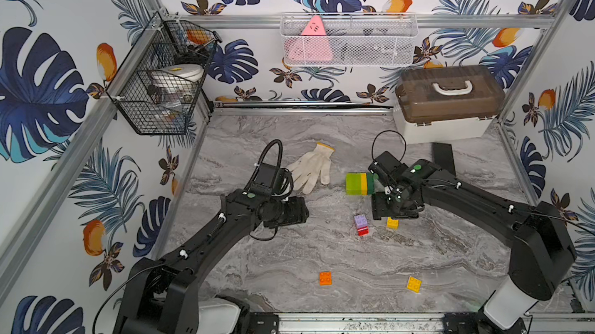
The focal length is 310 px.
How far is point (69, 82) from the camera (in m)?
0.638
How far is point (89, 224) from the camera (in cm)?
68.6
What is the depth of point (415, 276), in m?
0.844
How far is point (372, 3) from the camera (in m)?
0.921
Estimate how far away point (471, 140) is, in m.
1.150
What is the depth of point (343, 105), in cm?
130.3
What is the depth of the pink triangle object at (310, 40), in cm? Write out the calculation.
Endpoints: (310, 20), (310, 60)
Actual size ≈ 11.2 cm
Size in the image = 60 - 20 = 40 px
Depth = focal length * actual size / size in the image = 310 * 11.2 / 40 = 86.8 cm
